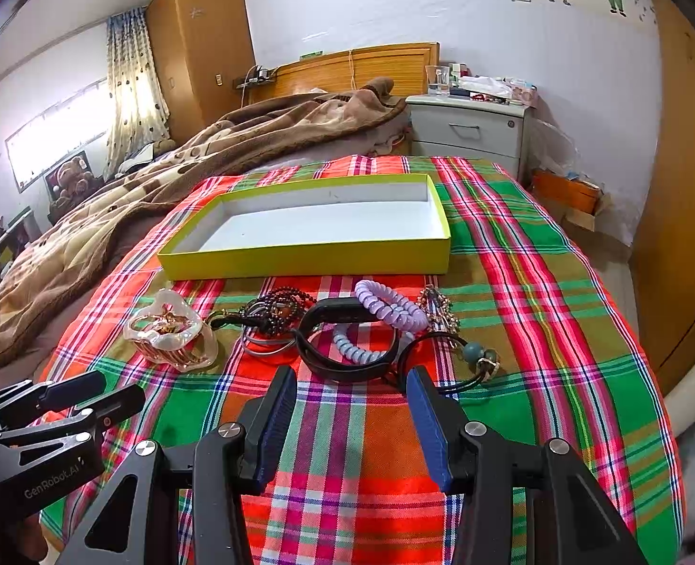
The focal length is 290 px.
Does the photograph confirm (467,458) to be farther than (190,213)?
No

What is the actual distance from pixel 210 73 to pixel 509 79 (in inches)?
73.50

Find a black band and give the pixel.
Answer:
(342,371)

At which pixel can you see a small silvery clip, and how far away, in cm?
(439,304), 20.4 cm

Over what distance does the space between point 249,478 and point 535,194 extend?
1210mm

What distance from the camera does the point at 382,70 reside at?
1.169 meters

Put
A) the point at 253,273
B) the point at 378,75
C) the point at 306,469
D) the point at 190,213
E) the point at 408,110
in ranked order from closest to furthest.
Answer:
the point at 306,469 → the point at 253,273 → the point at 190,213 → the point at 408,110 → the point at 378,75

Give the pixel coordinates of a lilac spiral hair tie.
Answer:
[389, 309]

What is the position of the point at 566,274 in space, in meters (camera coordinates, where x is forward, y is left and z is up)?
(0.209, -0.196, 0.011)

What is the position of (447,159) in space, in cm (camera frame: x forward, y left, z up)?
(45.8, -17.2, 21.5)

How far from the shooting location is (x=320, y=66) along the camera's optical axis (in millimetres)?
1364

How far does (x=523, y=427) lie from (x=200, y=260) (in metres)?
0.286

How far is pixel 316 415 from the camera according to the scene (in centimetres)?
14.9

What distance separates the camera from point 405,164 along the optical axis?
0.434m

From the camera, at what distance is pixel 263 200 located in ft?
1.191

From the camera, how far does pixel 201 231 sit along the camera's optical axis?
0.330m

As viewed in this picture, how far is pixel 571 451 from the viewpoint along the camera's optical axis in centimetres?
5.4

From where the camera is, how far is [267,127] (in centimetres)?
105.6

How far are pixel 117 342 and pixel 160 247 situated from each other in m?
0.181

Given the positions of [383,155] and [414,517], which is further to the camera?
[383,155]
